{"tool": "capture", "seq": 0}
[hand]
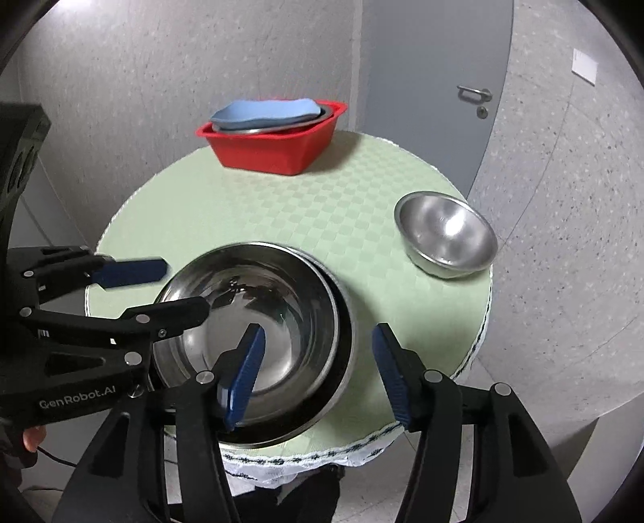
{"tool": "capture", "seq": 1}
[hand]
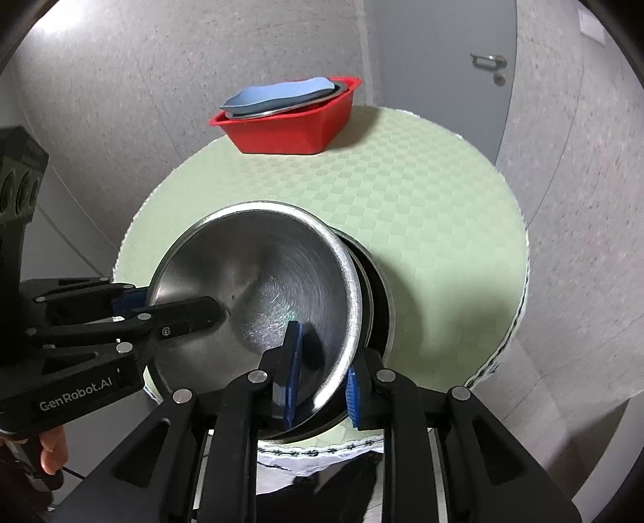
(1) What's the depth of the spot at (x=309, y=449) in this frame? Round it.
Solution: 14 centimetres
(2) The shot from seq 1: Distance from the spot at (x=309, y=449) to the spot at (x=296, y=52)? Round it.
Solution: 131 centimetres
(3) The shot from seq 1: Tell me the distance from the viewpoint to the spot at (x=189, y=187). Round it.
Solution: 35 centimetres
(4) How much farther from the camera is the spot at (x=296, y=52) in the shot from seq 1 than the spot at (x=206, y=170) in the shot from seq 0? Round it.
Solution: 46 centimetres
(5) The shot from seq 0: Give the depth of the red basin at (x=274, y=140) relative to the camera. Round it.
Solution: 30 centimetres
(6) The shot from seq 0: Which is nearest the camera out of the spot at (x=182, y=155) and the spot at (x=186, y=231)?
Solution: The spot at (x=186, y=231)
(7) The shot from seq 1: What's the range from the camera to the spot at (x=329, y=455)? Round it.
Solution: 14 centimetres
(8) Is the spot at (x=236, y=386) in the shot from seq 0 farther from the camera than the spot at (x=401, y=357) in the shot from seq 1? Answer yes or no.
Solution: No
